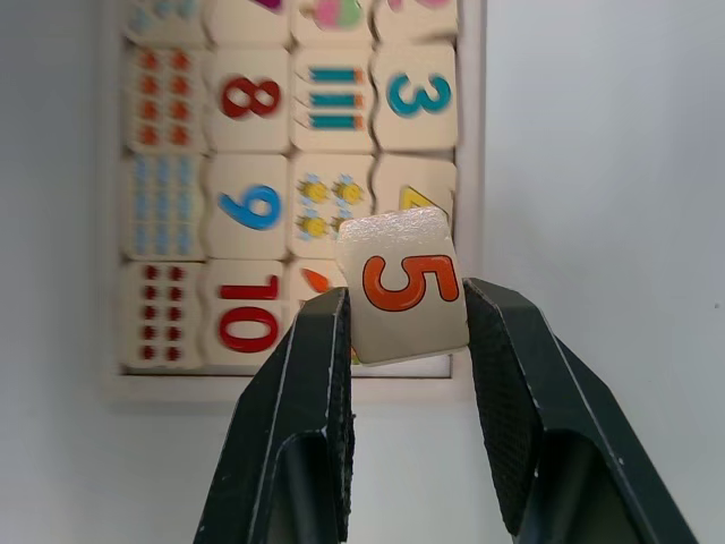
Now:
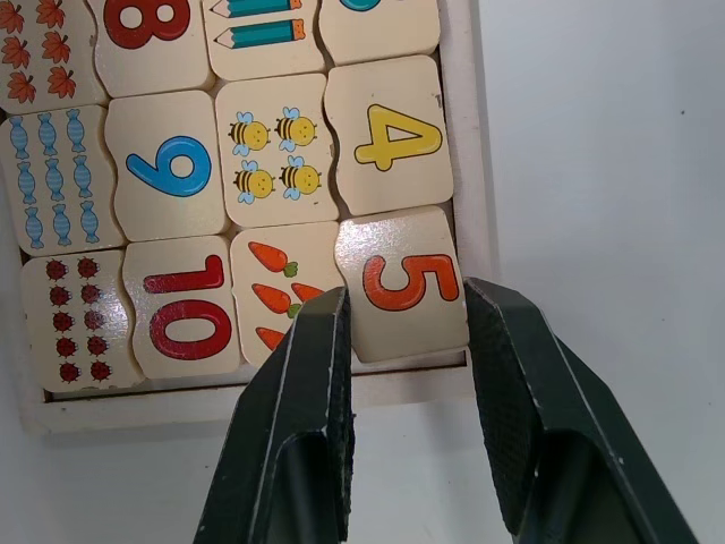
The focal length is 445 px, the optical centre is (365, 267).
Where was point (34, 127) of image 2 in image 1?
[153, 165]
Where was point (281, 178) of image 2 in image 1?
[332, 225]
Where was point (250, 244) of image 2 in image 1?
[302, 270]
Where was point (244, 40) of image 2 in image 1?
[317, 123]
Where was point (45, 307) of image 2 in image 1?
[138, 300]
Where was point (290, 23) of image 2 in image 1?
[352, 116]
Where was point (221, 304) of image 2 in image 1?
[273, 312]
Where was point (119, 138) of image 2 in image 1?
[215, 181]
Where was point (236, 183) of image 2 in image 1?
[298, 224]
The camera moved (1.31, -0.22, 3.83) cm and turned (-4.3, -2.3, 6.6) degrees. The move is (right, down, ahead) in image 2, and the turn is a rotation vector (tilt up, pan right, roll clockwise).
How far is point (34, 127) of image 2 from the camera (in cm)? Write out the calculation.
Same point in image 1: (153, 165)
Lens distortion: small
Corrected for the turn = (153, 165) rotated by (4.3, 2.3, -6.6) degrees = (159, 156)
Shift in x = 159 - 34 = 125 px
Pixels from centre = 159 - 365 = -206 px
Depth = (focal length × move right - pixels from centre × move ahead) / shift = (445 × 1.31 - (-206) × 3.83) / 125 = (582.95 - (-788.98)) / 125 = 1371.93 / 125 = 11.0 cm
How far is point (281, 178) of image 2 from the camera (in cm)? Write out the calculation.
Same point in image 1: (332, 225)
Lens distortion: small
Corrected for the turn = (332, 225) rotated by (4.3, 2.3, -6.6) degrees = (343, 194)
Shift in x = 343 - 281 = 62 px
Pixels from centre = 343 - 365 = -22 px
Depth = (focal length × move right - pixels from centre × move ahead) / shift = (445 × 1.31 - (-22) × 3.83) / 62 = (582.95 - (-84.26)) / 62 = 667.21 / 62 = 10.8 cm
